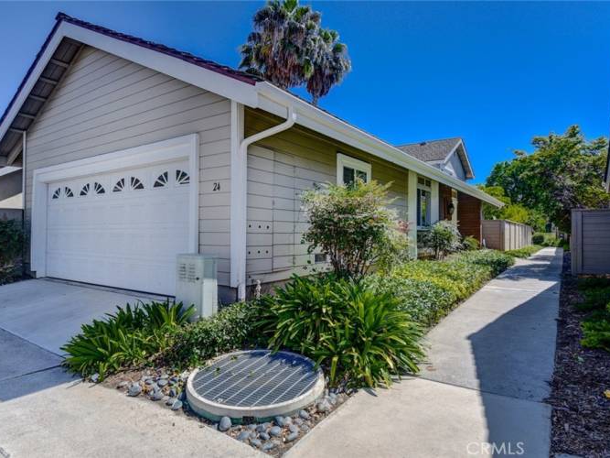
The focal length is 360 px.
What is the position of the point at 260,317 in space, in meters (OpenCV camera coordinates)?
(-0.59, 1.14, 4.67)

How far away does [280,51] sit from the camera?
16.2 metres

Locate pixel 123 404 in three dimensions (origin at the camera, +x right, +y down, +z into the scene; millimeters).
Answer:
(-1629, 1565, 3157)

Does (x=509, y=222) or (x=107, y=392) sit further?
(x=509, y=222)

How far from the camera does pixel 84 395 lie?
3.32 meters

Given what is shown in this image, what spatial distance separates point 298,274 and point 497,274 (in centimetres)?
702

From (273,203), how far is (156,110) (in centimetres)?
268

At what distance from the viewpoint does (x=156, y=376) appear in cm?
366

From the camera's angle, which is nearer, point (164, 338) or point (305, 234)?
point (164, 338)

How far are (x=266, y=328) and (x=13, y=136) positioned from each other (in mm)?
9249

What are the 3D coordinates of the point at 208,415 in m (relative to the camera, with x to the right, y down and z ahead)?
(-0.80, 1.53, 2.95)

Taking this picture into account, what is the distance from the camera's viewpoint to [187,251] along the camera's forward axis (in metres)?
5.70

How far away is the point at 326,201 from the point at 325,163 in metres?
1.96

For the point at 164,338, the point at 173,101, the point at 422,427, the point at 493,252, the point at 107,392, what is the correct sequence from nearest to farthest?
the point at 422,427, the point at 107,392, the point at 164,338, the point at 173,101, the point at 493,252

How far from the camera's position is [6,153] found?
9.67m

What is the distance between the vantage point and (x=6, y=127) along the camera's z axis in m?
8.62

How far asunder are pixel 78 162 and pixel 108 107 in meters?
1.44

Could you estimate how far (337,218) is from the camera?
5.72 meters

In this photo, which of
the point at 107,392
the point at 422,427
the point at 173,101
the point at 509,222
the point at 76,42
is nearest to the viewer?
the point at 422,427

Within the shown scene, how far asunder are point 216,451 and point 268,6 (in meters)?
17.6

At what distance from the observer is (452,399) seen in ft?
10.9

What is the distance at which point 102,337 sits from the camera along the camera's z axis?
401 centimetres

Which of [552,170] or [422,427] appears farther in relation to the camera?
[552,170]
